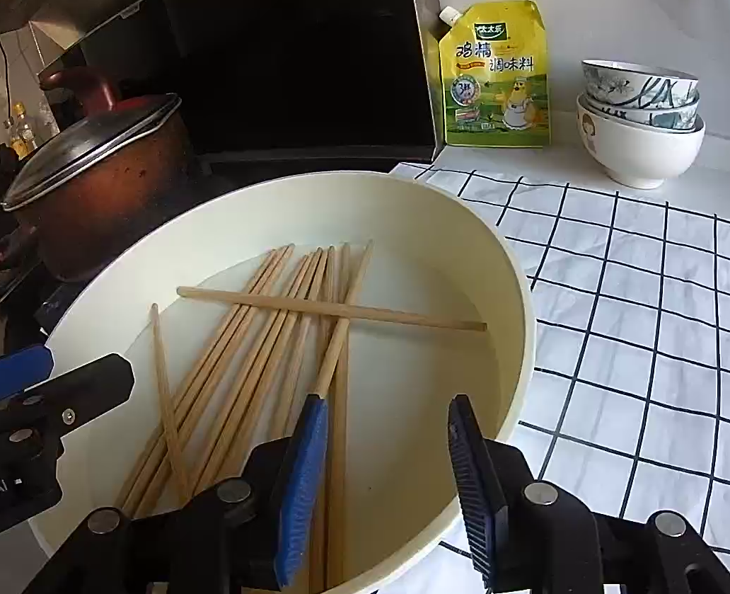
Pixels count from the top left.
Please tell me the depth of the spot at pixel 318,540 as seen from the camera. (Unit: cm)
16.6 cm
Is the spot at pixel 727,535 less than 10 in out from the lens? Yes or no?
yes
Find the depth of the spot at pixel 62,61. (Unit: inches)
25.2 in
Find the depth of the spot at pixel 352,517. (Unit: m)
0.174 m
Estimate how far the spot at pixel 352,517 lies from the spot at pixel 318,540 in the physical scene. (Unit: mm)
19 mm
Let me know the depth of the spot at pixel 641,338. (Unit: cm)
23.5 cm
